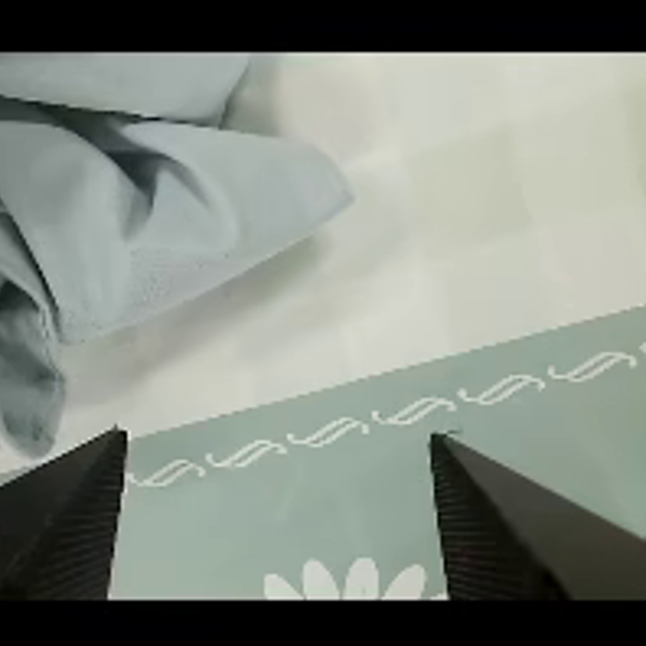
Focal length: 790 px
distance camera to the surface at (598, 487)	307 millimeters
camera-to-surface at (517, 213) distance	286 millimeters
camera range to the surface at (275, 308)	296 millimeters
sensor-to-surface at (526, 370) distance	298 millimeters
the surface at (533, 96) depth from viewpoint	277 millimeters
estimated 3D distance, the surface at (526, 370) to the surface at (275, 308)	97 millimeters
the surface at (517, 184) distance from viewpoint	284 millimeters
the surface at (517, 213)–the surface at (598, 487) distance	112 millimeters
